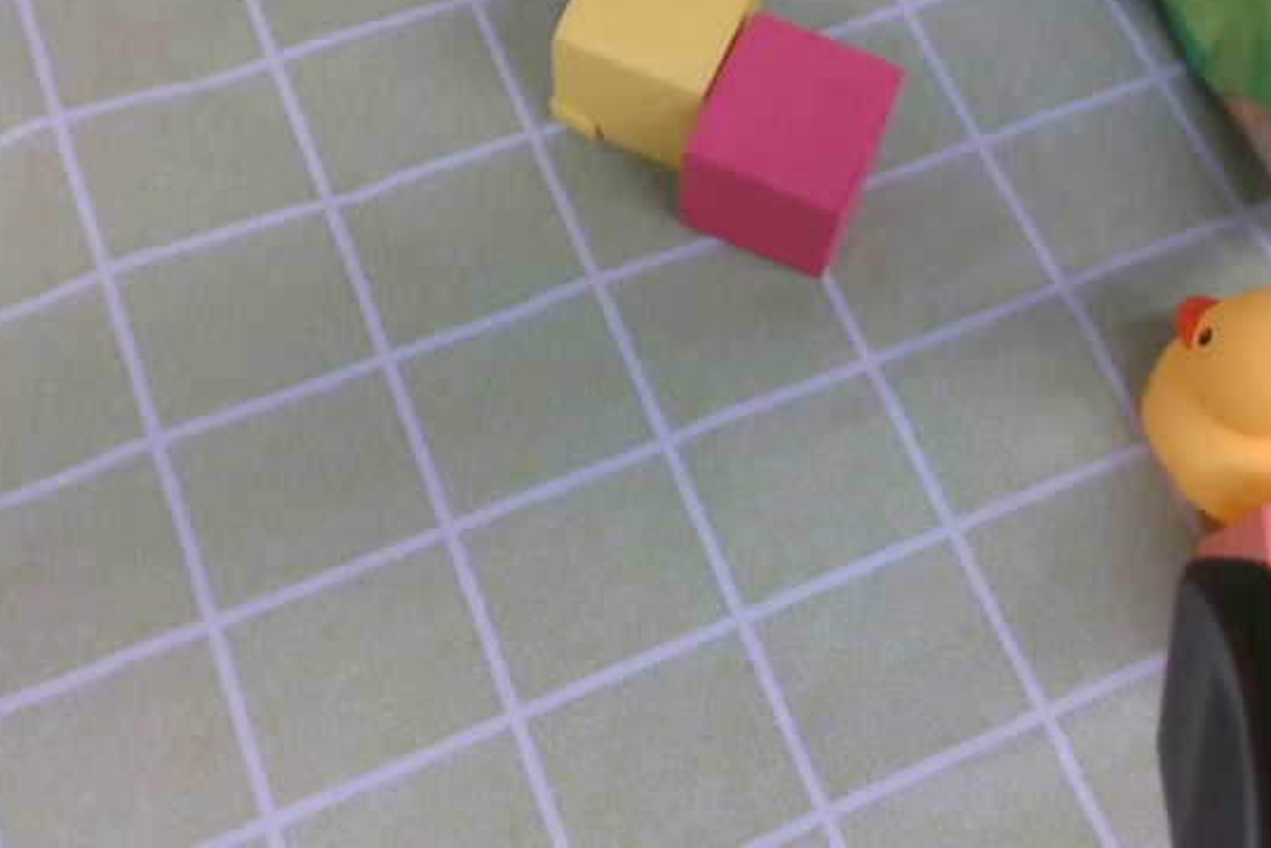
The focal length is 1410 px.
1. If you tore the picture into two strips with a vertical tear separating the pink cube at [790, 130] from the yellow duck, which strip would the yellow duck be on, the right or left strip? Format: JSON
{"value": "right"}
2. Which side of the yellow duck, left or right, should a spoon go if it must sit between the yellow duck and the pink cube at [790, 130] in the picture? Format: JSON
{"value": "left"}
